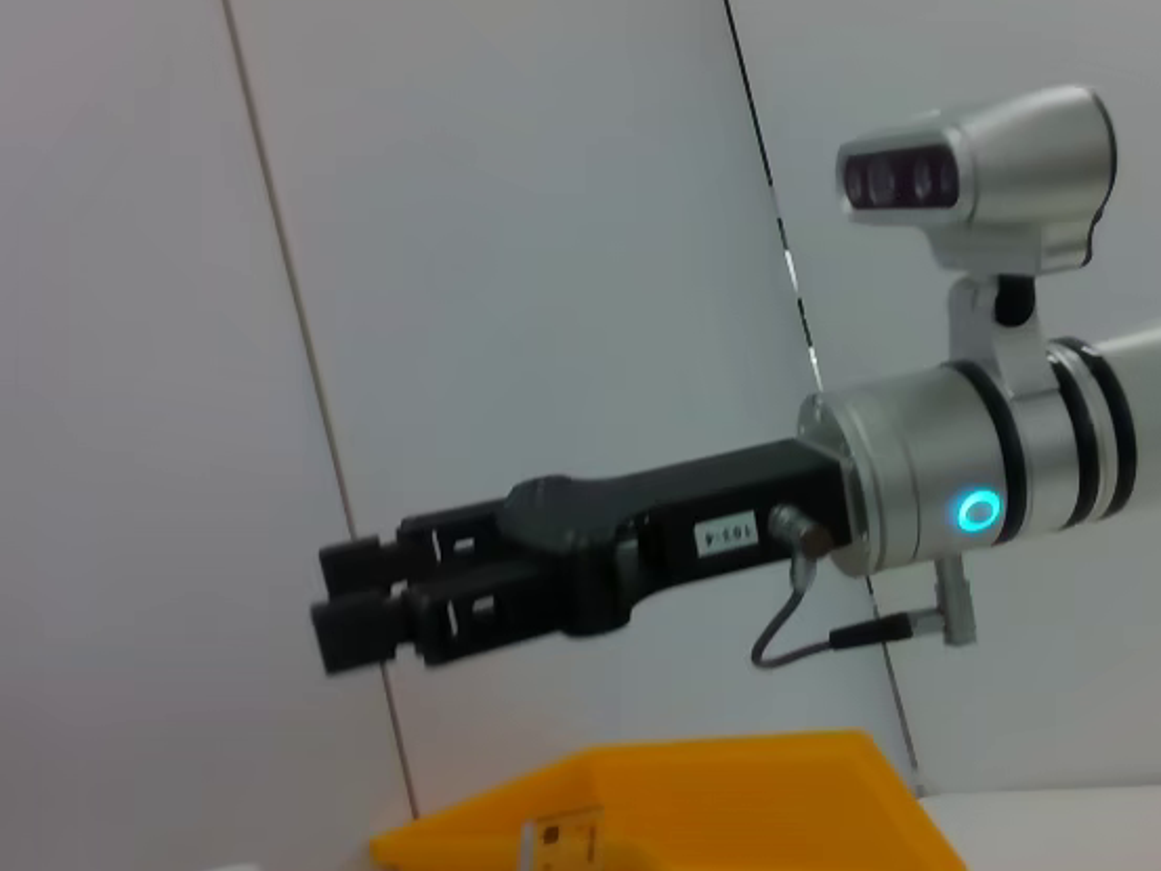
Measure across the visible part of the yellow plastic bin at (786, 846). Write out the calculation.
Physical size ≈ 25.1 cm
Edge pixels: (374, 846), (947, 846)
Size in pixels = 947 − 374 = 573 px
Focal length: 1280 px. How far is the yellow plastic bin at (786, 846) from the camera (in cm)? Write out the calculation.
Distance from the camera = focal length × physical size / size in pixels = 1280 × 25.1 / 573 = 56.1 cm
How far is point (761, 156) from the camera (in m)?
0.910
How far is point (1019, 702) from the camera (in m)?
0.845
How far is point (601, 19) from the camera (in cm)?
81.3
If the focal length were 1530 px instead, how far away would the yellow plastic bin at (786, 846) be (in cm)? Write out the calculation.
Distance from the camera = focal length × physical size / size in pixels = 1530 × 25.1 / 573 = 67.0 cm
